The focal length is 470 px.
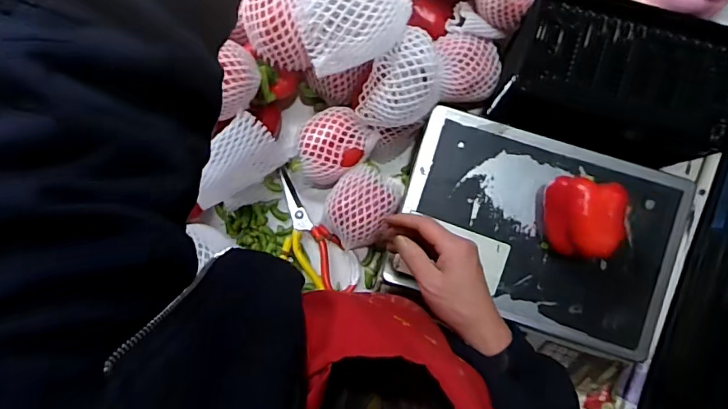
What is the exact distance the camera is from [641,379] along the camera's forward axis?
63.9 centimetres

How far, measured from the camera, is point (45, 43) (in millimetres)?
188

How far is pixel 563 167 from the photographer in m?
0.569

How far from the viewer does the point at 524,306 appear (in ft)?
1.876

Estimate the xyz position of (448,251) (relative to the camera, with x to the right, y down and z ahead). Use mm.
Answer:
(81, 45, 451)

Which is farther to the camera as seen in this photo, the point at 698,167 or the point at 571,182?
the point at 698,167

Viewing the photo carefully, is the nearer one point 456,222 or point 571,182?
point 571,182

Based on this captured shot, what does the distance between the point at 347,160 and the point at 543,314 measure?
0.310 metres

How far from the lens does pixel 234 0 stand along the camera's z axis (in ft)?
0.883

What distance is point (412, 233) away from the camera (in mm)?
481

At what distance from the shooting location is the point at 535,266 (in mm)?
572

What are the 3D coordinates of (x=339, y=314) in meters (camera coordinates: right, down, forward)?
(-0.018, 0.080, 0.345)

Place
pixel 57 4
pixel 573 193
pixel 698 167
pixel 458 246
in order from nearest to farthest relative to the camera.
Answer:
pixel 57 4
pixel 458 246
pixel 573 193
pixel 698 167

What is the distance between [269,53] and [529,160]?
0.339 metres

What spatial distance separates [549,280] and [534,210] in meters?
0.086

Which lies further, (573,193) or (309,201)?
(309,201)

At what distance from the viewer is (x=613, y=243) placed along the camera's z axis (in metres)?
0.504

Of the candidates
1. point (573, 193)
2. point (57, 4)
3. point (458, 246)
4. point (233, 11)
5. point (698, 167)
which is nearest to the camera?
point (57, 4)

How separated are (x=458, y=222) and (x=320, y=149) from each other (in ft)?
0.651

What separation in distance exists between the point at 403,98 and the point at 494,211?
17.5 cm

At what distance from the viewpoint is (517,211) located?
574 millimetres

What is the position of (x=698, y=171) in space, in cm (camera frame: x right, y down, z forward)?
(47.2, -4.7, 66.4)

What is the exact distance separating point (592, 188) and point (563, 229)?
0.053 metres
